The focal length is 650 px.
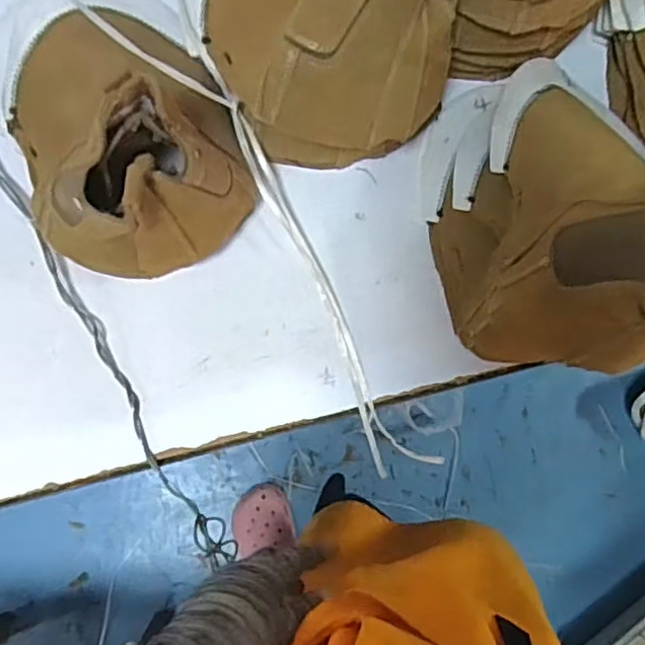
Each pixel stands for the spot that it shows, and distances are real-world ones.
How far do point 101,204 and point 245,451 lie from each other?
998 millimetres

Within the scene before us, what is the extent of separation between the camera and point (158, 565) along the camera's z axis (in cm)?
131.8

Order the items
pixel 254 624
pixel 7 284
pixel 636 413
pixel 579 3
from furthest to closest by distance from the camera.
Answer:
pixel 636 413
pixel 7 284
pixel 579 3
pixel 254 624

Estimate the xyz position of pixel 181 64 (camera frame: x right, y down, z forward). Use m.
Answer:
(-0.110, -0.203, 0.569)

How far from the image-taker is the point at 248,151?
0.572m

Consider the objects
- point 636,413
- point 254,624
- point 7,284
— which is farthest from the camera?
point 636,413

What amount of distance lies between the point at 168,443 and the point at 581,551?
1.125 meters

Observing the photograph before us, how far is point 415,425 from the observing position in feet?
4.226

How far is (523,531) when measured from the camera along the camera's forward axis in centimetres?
136.0

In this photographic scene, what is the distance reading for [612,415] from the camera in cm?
143.1

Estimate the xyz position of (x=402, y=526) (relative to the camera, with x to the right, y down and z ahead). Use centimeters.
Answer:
(9.9, 25.6, 78.3)

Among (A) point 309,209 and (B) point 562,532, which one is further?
(B) point 562,532

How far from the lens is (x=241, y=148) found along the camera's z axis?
0.567 m

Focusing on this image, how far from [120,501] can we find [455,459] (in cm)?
70.3

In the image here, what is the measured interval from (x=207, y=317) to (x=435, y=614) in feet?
1.042

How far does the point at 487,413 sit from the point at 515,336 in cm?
94.3

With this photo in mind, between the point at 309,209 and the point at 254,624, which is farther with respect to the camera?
the point at 309,209

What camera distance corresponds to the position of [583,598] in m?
1.313

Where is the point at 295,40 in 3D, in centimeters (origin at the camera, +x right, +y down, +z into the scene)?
(-1.5, -18.7, 46.9)

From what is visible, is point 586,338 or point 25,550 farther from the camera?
point 25,550

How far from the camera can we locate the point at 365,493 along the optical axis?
1376 mm

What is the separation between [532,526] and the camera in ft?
4.464

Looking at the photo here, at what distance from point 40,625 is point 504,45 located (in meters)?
1.319
